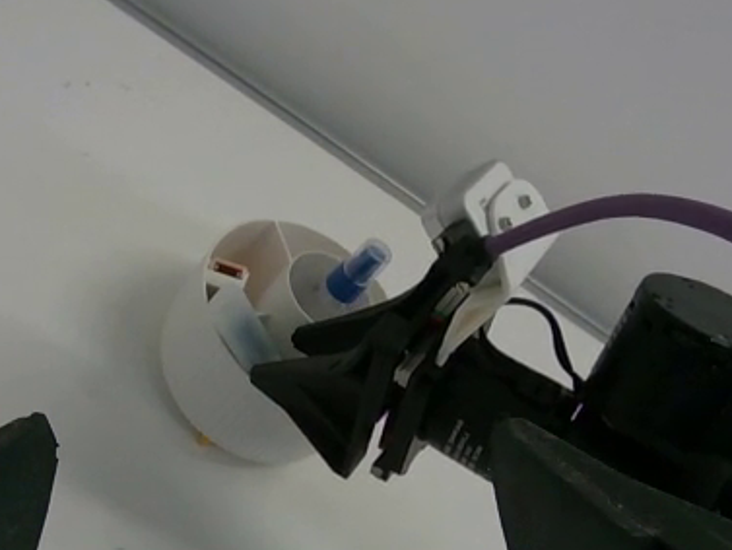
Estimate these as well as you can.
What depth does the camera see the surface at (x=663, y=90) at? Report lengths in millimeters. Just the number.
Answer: 759
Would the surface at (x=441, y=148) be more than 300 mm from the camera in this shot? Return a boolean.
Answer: True
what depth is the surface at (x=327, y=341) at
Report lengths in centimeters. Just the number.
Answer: 42.1
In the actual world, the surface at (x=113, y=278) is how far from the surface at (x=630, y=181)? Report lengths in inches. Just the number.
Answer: 21.6
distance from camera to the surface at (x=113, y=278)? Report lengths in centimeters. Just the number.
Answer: 52.4
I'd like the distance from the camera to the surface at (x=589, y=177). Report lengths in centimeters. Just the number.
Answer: 82.8
